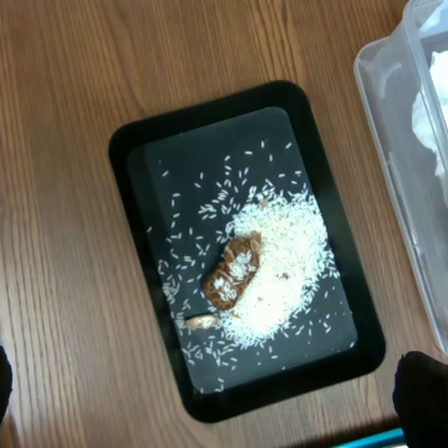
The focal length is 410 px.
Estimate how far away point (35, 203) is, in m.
0.393
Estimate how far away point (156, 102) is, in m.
0.401
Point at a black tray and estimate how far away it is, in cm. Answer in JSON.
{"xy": [171, 147], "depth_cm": 39.6}
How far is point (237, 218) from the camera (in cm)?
39.3
